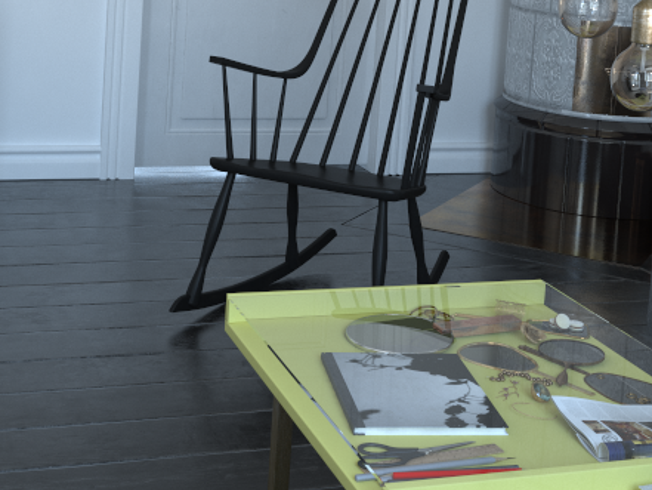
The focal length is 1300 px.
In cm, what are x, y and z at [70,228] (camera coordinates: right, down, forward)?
(-78, -5, 400)

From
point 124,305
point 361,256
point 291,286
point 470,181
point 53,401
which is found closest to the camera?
point 53,401

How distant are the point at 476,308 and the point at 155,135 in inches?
243

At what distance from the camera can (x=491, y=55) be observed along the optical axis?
503 cm

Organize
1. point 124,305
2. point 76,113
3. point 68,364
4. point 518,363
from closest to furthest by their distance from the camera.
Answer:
point 68,364 → point 124,305 → point 76,113 → point 518,363

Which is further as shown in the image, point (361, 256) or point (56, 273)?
point (361, 256)

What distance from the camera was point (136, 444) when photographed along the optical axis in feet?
8.62

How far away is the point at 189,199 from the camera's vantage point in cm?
444

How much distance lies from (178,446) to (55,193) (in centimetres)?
194

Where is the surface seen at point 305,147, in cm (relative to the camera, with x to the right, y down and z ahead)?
(-8, -36, 493)

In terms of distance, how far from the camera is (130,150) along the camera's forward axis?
15.1 feet

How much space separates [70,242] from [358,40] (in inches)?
60.3

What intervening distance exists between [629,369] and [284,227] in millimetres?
7148

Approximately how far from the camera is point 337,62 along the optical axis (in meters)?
4.89

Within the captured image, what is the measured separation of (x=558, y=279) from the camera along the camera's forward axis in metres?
3.87

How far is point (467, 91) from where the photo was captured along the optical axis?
5.04 meters

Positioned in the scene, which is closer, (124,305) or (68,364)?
(68,364)

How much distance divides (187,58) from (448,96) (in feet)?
5.25

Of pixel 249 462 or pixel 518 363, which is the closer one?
pixel 249 462

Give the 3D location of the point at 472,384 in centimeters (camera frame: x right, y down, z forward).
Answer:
(112, 103, 1045)

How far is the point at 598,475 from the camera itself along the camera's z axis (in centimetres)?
1057

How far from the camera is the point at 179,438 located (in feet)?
8.75

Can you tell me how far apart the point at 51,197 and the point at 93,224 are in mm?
338
